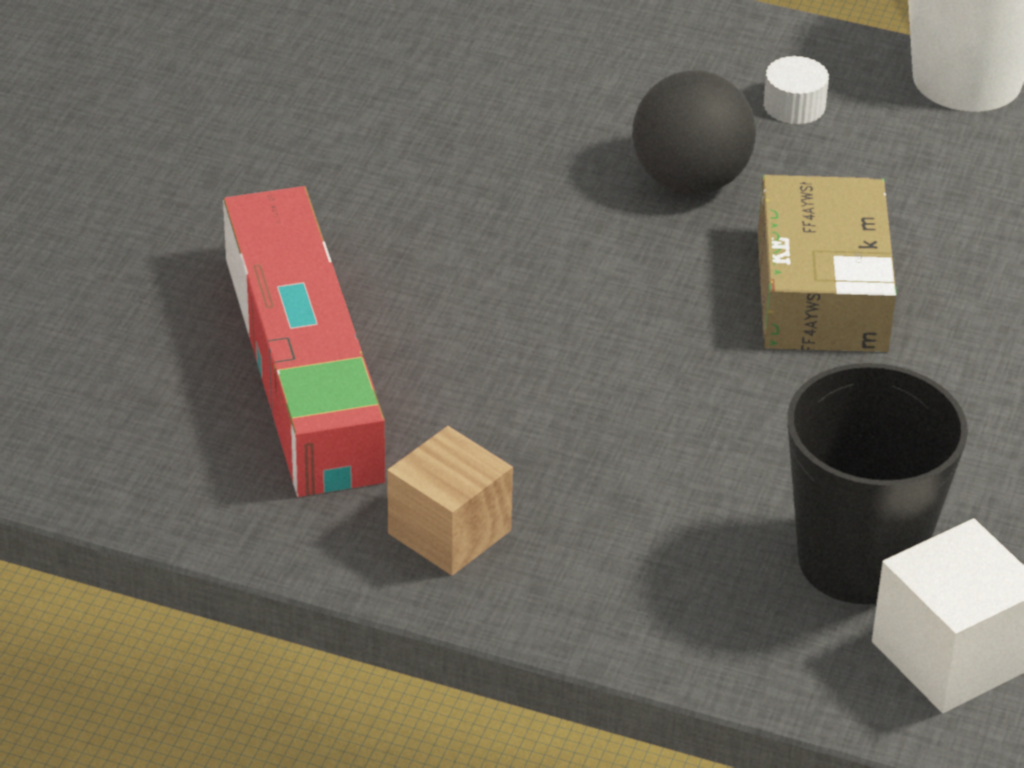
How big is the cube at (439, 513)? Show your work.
Actual size ≈ 5.8 cm
Opposite edges: (415, 550), (483, 448)
Apparent size = √((483 - 415)² + (550 - 448)²) = 123 px
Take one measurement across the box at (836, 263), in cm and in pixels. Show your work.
Actual size ≈ 6.9 cm
Opposite edges: (759, 263), (892, 263)
Apparent size = 892 - 759 = 133 px
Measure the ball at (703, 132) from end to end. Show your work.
Actual size ≈ 6.6 cm
Opposite edges: (632, 132), (755, 132)
Apparent size = 755 - 632 = 123 px
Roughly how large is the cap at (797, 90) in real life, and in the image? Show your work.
Actual size ≈ 3.4 cm
Opposite edges: (765, 87), (826, 93)
Apparent size = √((826 - 765)² + (93 - 87)²) = 61 px
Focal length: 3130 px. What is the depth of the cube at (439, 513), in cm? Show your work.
Distance from the camera = focal length × actual size / apparent size = 3130 × 5.8 / 123 = 147.6 cm
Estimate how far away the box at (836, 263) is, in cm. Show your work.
Distance from the camera = focal length × actual size / apparent size = 3130 × 6.9 / 133 = 162.4 cm
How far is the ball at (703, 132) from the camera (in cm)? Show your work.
Distance from the camera = focal length × actual size / apparent size = 3130 × 6.6 / 123 = 168.0 cm
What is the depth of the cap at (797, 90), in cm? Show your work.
Distance from the camera = focal length × actual size / apparent size = 3130 × 3.4 / 61 = 174.5 cm
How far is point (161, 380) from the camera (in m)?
1.579
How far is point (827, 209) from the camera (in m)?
1.629
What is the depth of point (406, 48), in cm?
179.6
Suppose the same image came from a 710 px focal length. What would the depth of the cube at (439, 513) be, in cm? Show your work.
Distance from the camera = focal length × actual size / apparent size = 710 × 5.8 / 123 = 33.5 cm
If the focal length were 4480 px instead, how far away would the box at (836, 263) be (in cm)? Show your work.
Distance from the camera = focal length × actual size / apparent size = 4480 × 6.9 / 133 = 232.4 cm
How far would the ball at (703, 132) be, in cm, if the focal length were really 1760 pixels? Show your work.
Distance from the camera = focal length × actual size / apparent size = 1760 × 6.6 / 123 = 94.4 cm
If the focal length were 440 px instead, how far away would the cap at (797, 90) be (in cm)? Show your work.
Distance from the camera = focal length × actual size / apparent size = 440 × 3.4 / 61 = 24.5 cm
